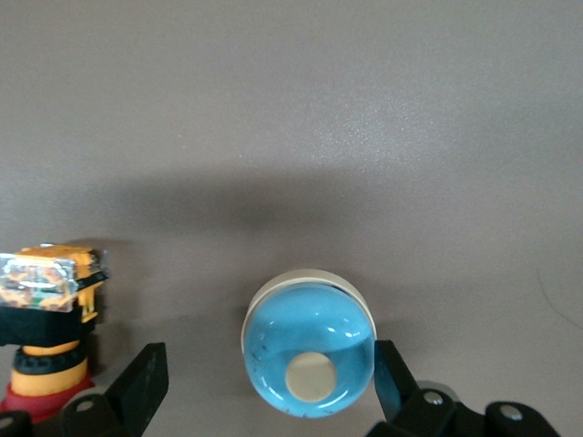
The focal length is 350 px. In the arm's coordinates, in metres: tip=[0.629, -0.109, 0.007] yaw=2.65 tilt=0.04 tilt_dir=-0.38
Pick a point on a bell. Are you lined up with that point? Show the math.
Bell: at (310, 355)
Where the gripper would land: (270, 348)
Offset right in the picture ≈ 0.019 m
Offset up in the picture ≈ 0.009 m
Picture right, in the arm's axes = (cos(yaw), sin(yaw)) = (cos(2.65), sin(2.65)) = (-0.882, 0.472)
Picture up, in the arm's axes = (-sin(yaw), cos(yaw)) = (-0.472, -0.882)
Move = offset right × picture right + offset up × picture up = 0.019 × (-0.882, 0.472) + 0.009 × (-0.472, -0.882) = (-0.021, 0.001) m
Target = tip + move = (0.629, -0.109) + (-0.021, 0.001) = (0.608, -0.108) m
Length of the move = √((-0.021)² + 0.001²) = 0.021 m
Lined up (within 0.02 m)? 0.021 ≥ 0.02, so no
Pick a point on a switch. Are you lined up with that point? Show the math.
Switch: at (46, 319)
Where the gripper would land: (270, 348)
Offset right in the picture ≈ -0.094 m
Offset up in the picture ≈ 0.020 m
Picture right, in the arm's axes = (cos(yaw), sin(yaw)) = (cos(2.65), sin(2.65)) = (-0.882, 0.472)
Picture up, in the arm's axes = (-sin(yaw), cos(yaw)) = (-0.472, -0.882)
Move = offset right × picture right + offset up × picture up = -0.094 × (-0.882, 0.472) + 0.020 × (-0.472, -0.882) = (0.073, -0.062) m
Target = tip + move = (0.629, -0.109) + (0.073, -0.062) = (0.702, -0.171) m
Length of the move = √(0.073² + (-0.062)²) = 0.096 m
Lined up (within 0.02 m)? 0.096 ≥ 0.02, so no
